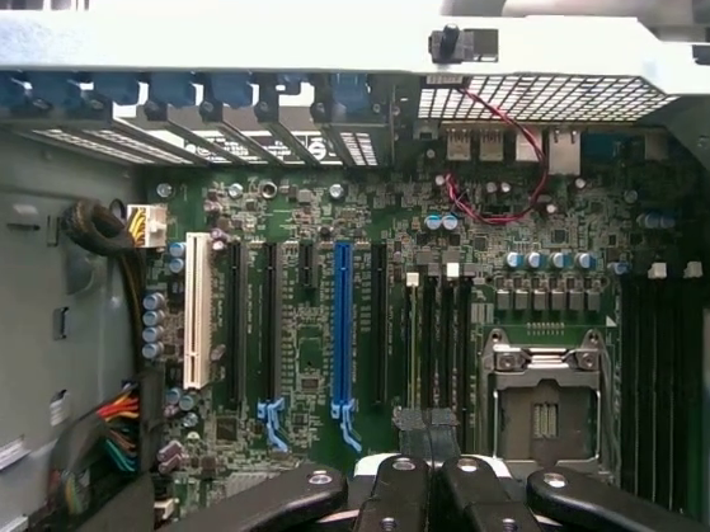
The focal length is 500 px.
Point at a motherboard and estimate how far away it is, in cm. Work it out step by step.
Position in the image: (366, 306)
Endpoints: (148, 341), (620, 306)
Size in pixels = √((620 - 148)² + (341 - 306)²) = 473 px
Physical size ≈ 27.1 cm
Distance = focal length × physical size / size in pixels = 500 × 27.1 / 473 = 28.6 cm
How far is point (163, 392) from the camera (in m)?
0.28
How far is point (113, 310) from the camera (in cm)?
27.3
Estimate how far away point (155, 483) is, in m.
0.28
